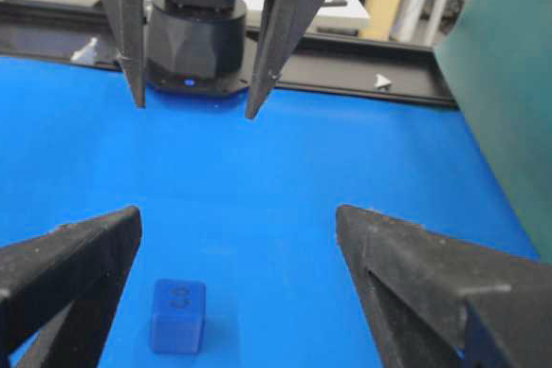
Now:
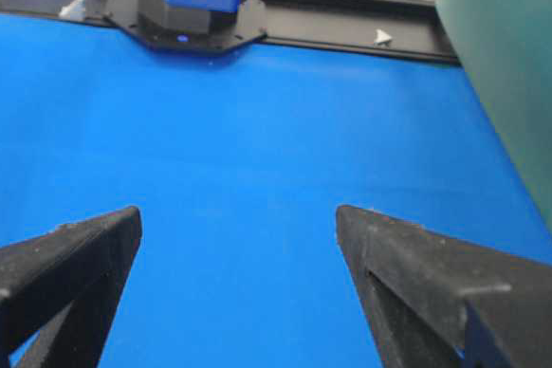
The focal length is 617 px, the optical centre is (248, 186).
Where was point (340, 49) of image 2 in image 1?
[342, 93]
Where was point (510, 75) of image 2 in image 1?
[506, 119]
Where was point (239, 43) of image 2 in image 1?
[244, 87]
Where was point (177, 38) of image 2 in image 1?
[184, 82]
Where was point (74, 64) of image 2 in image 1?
[85, 107]
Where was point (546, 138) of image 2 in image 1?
[542, 180]
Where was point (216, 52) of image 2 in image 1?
[222, 96]
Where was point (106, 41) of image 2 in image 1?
[116, 84]
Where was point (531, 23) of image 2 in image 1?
[525, 69]
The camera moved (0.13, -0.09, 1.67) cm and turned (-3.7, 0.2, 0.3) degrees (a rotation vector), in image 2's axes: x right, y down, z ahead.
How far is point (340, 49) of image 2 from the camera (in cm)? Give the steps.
Same point in image 1: (342, 93)
Lens distortion: small
Corrected for the turn = (342, 93) rotated by (3.7, -0.2, -0.3) degrees = (340, 51)
Shift in y = 51 - 49 = 2 px, too small to triangulate
Depth ≈ 74.7 cm
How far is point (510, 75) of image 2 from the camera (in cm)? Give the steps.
Same point in image 1: (506, 119)
Lens distortion: small
Corrected for the turn = (506, 119) rotated by (3.7, -0.2, -0.3) degrees = (505, 77)
Shift in x = 505 - 510 = -5 px, too small to triangulate
Depth ≈ 66.8 cm
